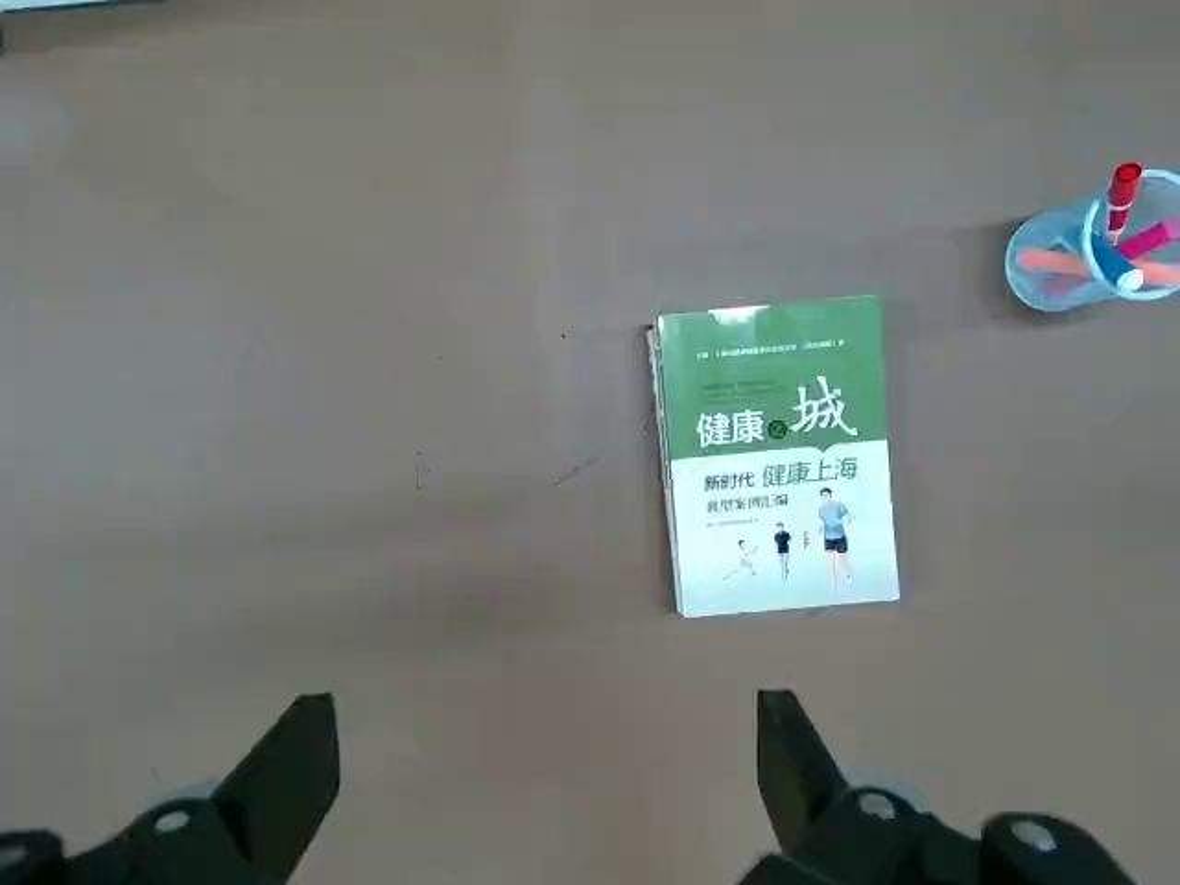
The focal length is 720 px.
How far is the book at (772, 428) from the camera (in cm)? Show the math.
True size: about 23.9 cm
Endpoints: (762, 306), (788, 610)
Apparent size = sqrt((788 - 762)^2 + (610 - 306)^2) = 305 px
Distance from the camera = focal length * true size / apparent size = 720 * 23.9 / 305 = 56.4 cm
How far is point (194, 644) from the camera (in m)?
0.607
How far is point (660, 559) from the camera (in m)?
0.603
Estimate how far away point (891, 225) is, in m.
0.589
